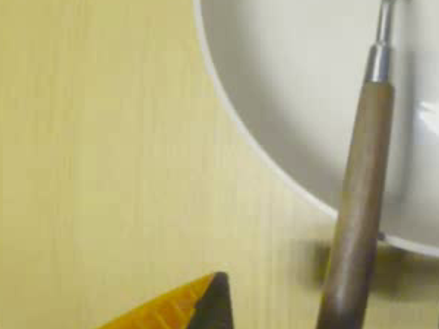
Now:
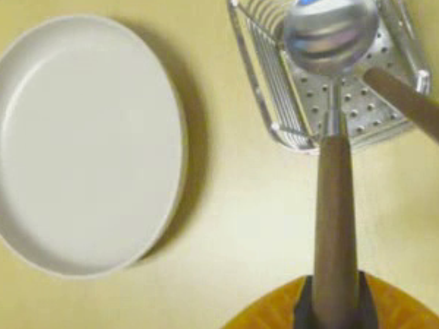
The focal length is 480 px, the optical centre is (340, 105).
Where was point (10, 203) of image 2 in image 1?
[264, 48]
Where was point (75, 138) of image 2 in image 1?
out of view
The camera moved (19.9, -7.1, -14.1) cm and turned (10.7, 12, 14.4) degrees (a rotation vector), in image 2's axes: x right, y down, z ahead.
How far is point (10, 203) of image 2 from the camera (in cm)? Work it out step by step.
In image 1: (264, 48)
Lens distortion: too large to triangulate
Depth ≈ 31.7 cm
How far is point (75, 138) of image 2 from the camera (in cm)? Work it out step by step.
In image 1: out of view, so can't triangulate
Depth ≈ 32.4 cm
